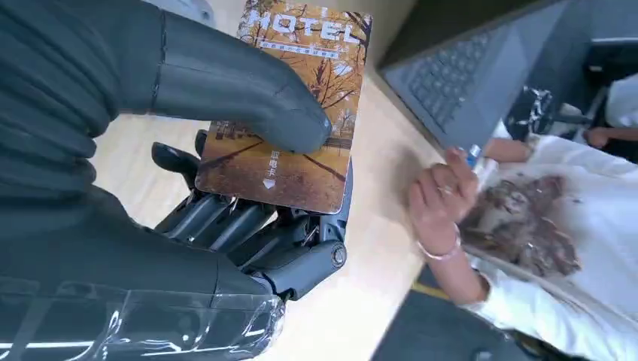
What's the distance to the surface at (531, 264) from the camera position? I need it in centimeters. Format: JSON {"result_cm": 66.1}
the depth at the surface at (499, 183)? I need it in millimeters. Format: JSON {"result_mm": 782}
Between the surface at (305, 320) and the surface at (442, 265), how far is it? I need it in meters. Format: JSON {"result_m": 0.240}
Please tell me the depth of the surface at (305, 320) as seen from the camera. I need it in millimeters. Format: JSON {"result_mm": 405}
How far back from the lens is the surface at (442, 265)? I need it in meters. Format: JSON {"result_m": 0.510}
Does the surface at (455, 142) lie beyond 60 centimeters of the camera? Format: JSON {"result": false}
